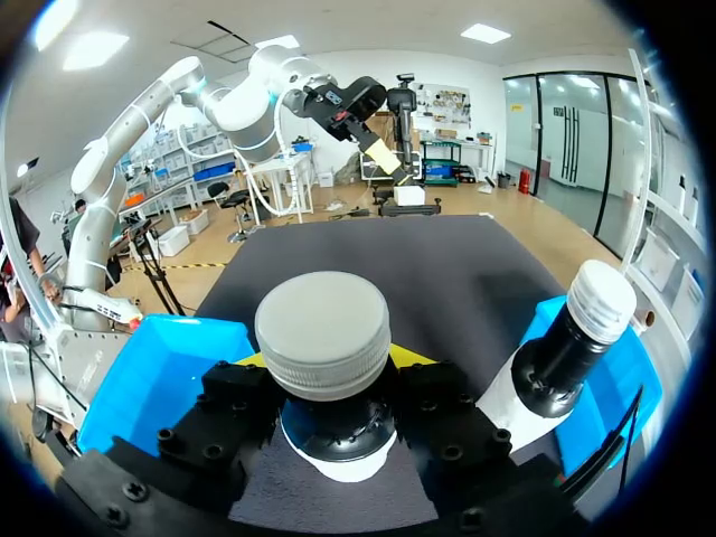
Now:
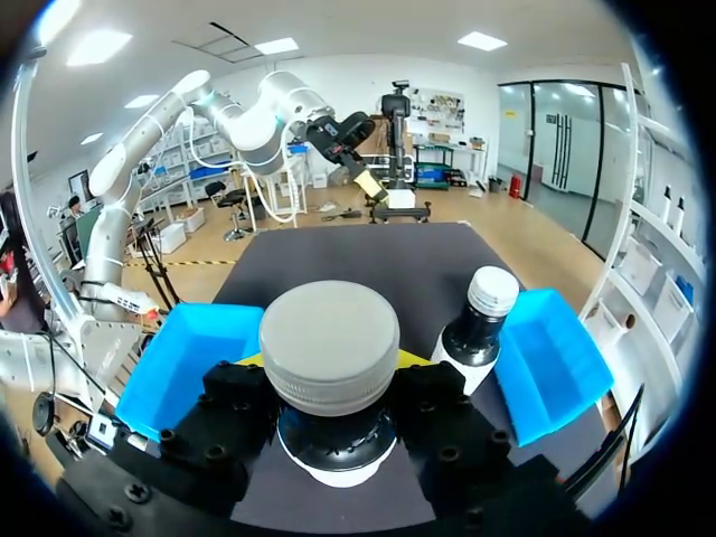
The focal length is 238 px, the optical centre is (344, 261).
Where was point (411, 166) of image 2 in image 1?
[418, 162]
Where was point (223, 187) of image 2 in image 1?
[226, 188]
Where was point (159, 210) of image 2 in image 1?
[163, 214]
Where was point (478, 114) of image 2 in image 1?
[484, 109]
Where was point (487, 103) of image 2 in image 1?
[493, 97]
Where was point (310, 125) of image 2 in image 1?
[308, 94]
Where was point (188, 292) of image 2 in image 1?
[188, 296]
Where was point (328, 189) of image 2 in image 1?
[334, 188]
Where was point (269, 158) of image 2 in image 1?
[262, 140]
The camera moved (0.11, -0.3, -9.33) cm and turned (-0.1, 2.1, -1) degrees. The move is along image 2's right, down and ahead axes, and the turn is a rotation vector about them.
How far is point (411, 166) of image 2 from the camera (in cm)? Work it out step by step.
In image 1: (418, 162)
Lens distortion: too large to triangulate
Estimated depth ≈ 335.1 cm
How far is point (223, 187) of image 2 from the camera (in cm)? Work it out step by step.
In image 1: (226, 188)
Lens distortion: too large to triangulate
Estimated depth ≈ 237.2 cm
